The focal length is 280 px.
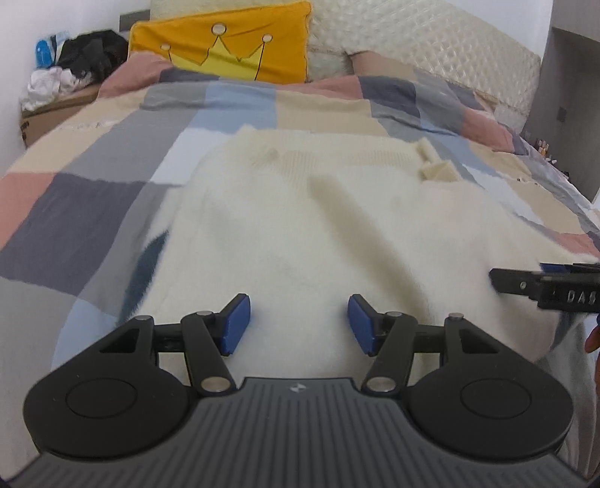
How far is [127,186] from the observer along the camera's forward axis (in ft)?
1.007

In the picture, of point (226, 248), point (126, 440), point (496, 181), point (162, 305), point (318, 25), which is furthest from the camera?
point (318, 25)

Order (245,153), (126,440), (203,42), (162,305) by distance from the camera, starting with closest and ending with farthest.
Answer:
(126,440), (162,305), (245,153), (203,42)

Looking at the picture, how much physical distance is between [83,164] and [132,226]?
20.7cm

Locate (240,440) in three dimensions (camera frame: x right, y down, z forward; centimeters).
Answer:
(-1.1, 3.9, 4.2)

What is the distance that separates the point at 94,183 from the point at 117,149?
0.110 m

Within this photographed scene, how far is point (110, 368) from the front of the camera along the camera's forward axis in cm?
5.6

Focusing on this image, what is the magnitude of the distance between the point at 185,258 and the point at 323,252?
96 mm

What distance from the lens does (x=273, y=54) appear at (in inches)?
30.11

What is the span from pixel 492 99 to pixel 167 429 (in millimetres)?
1472

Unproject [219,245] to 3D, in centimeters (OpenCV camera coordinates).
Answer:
(-5.7, 0.7, 19.6)

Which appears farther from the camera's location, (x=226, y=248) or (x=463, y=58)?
(x=463, y=58)

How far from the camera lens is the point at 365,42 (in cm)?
86.5

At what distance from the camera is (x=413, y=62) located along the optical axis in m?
0.907

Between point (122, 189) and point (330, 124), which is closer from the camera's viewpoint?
point (122, 189)

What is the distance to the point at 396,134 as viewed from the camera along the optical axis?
0.588m

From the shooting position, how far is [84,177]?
30.7 cm

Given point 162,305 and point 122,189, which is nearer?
point 162,305

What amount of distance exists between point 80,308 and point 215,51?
856 mm

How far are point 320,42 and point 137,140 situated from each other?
792 millimetres

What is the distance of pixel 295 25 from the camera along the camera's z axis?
74.9 centimetres

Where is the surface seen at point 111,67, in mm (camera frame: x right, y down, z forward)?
(-707, -628, 742)

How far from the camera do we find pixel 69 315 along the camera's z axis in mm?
162
